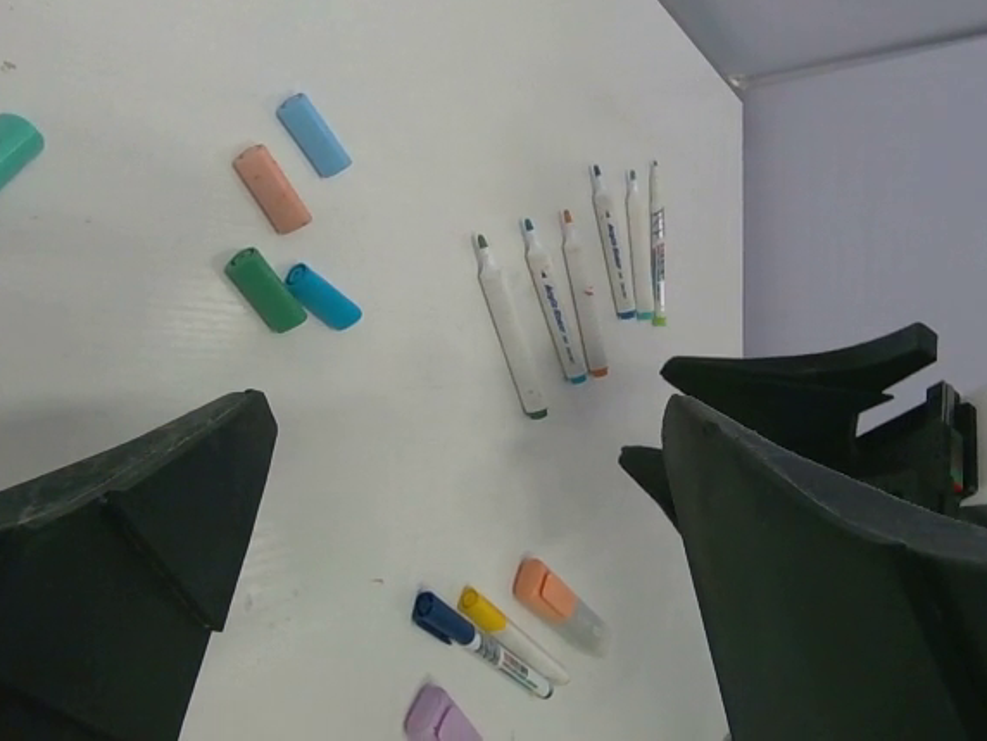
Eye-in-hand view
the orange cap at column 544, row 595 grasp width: 2.4 cm.
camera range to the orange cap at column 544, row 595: 36.9 cm.
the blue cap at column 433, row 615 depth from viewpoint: 30.0 cm.
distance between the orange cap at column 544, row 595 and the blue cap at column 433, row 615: 9.0 cm.
